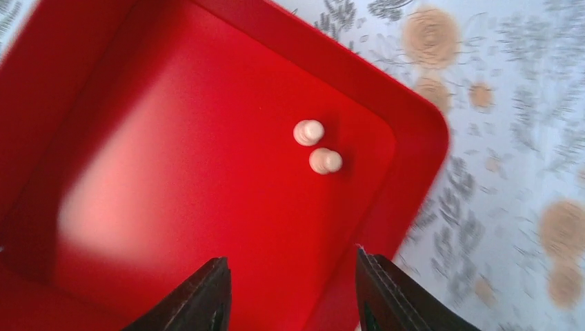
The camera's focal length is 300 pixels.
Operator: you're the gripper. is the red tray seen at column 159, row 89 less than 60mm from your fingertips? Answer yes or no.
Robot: no
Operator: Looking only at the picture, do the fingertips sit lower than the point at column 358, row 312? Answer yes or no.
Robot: no
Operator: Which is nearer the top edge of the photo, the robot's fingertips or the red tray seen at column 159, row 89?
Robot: the red tray seen at column 159, row 89
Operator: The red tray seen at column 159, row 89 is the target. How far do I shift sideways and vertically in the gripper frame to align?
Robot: left by 84mm; up by 39mm
